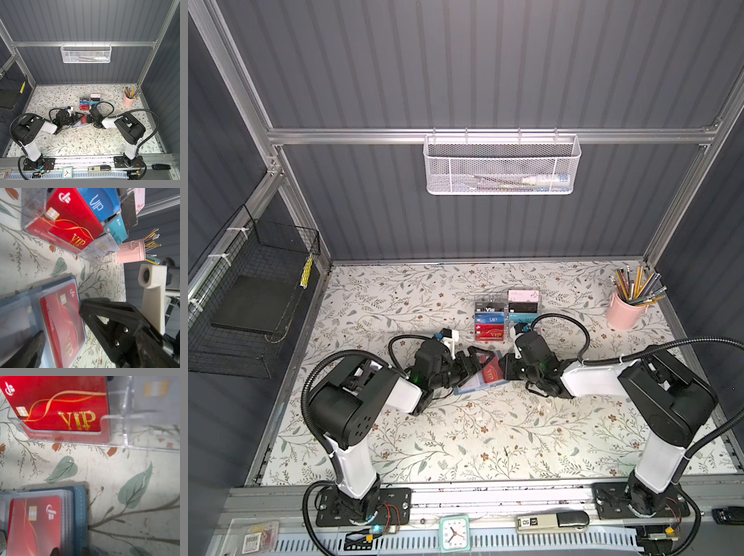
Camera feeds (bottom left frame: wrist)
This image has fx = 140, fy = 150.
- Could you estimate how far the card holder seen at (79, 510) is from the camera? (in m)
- The z-distance from the camera to the card holder seen at (79, 510) is 0.102 m.
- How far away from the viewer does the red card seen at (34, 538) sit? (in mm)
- The red card seen at (34, 538) has a depth from the camera of 100 mm.
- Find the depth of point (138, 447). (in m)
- Point (138, 447) sits 0.108 m from the camera.
